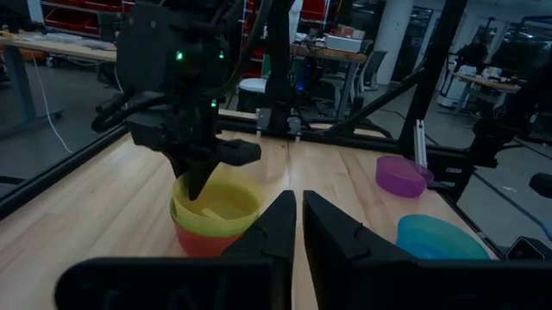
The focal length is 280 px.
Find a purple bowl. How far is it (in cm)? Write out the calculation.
Position in the image: (403, 177)
Endpoints: (377, 164), (424, 188)
Span in the image = sqrt((424 - 377)**2 + (188 - 164)**2) = 53 px
Actual span ~ 10.5 cm
Depth = focal length * actual span / span in the image = 280 * 10.5 / 53 = 55.5 cm
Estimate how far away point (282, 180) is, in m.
0.563
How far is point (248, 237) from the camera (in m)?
0.068
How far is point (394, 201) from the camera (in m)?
0.553
